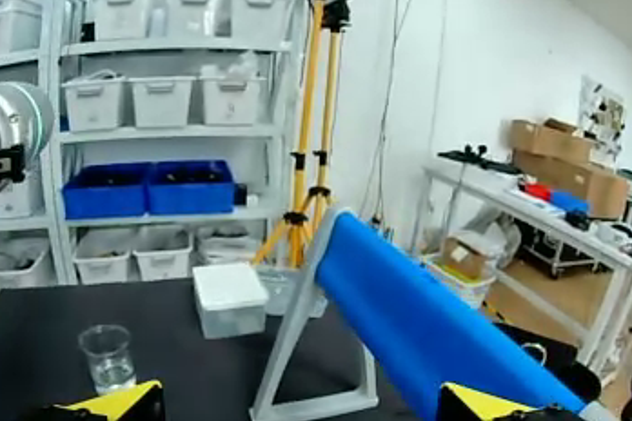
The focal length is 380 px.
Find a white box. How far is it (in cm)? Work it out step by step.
Pixel: (227, 298)
Edges: (197, 304), (268, 294)
Size in pixels = √((268 − 197)² + (304 − 294)²) = 72 px
True size ≈ 11.1 cm
Depth = focal length × true size / size in pixels = 380 × 11.1 / 72 = 58.6 cm
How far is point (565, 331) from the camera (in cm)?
199.8
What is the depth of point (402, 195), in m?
2.811
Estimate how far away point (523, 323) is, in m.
2.078
